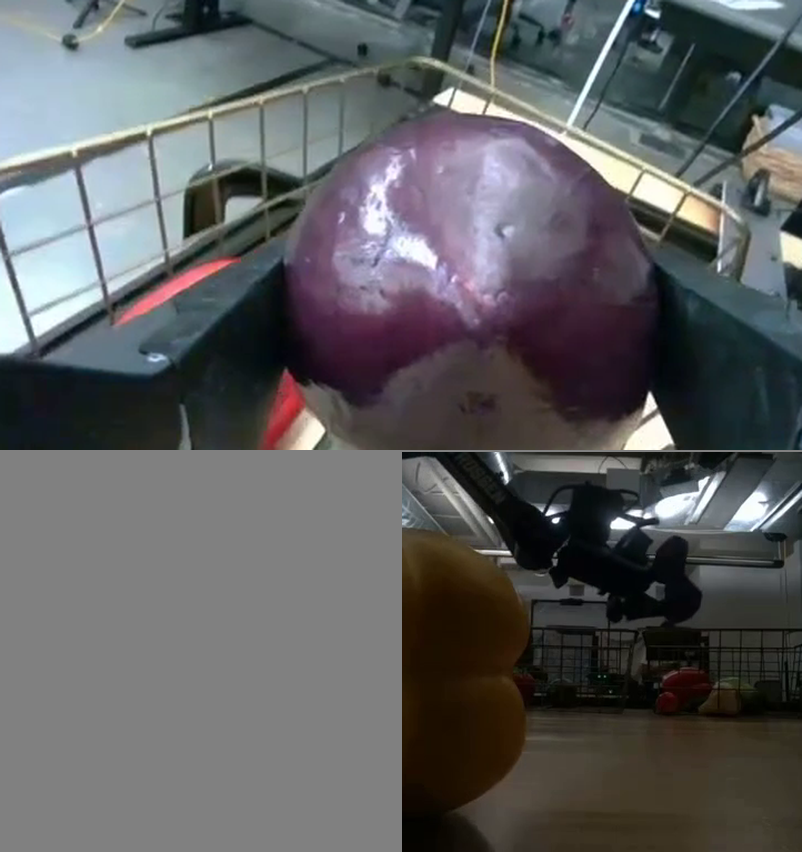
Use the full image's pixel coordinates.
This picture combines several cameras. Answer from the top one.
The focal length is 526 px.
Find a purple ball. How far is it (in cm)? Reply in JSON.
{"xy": [469, 272], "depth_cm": 7.1}
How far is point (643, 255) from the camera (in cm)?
8.7
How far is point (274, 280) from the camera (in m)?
0.086
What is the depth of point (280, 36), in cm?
284.6
